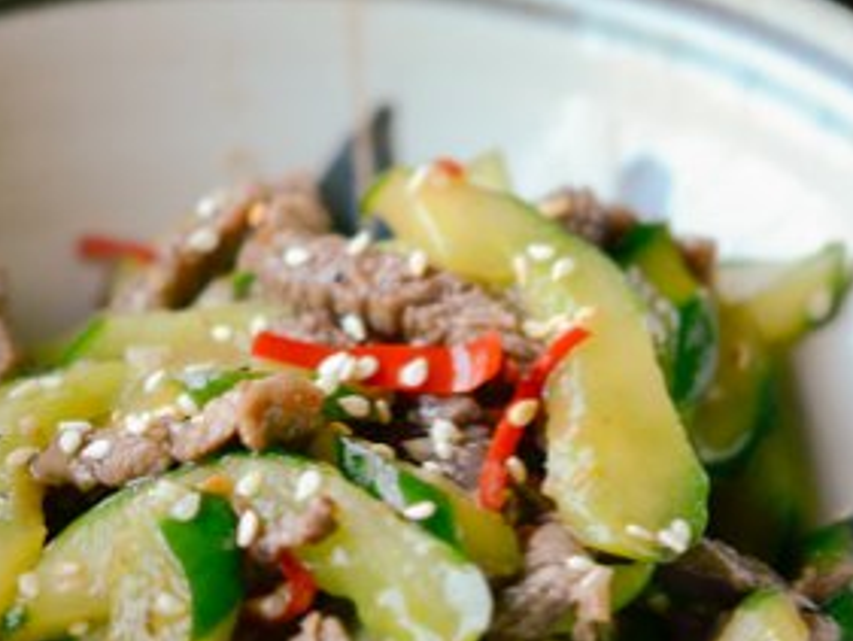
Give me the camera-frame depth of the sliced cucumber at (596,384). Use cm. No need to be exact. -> Depth: 37 centimetres.
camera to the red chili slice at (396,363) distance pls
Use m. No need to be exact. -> Close to 0.38 metres.
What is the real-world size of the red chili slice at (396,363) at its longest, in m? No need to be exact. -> Maybe 0.03 metres.
